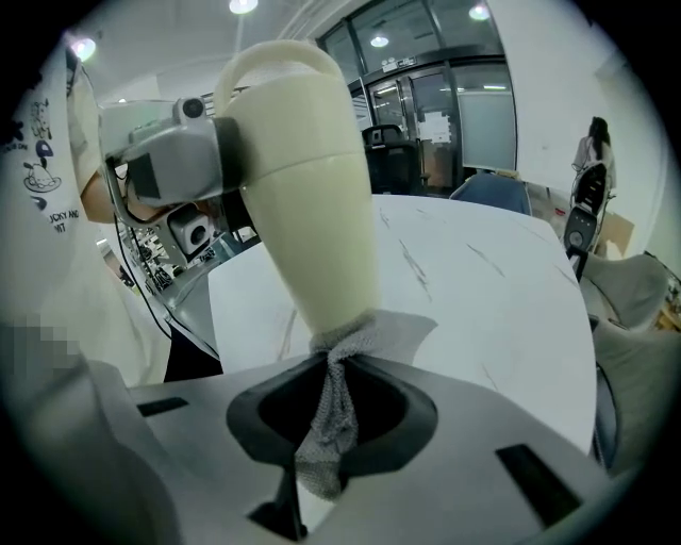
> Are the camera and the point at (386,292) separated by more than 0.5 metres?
nope
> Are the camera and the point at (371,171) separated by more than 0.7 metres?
yep
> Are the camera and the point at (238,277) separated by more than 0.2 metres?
yep
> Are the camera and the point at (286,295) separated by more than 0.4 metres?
nope
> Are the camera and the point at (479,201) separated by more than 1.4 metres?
nope
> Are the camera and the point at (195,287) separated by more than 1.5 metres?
yep
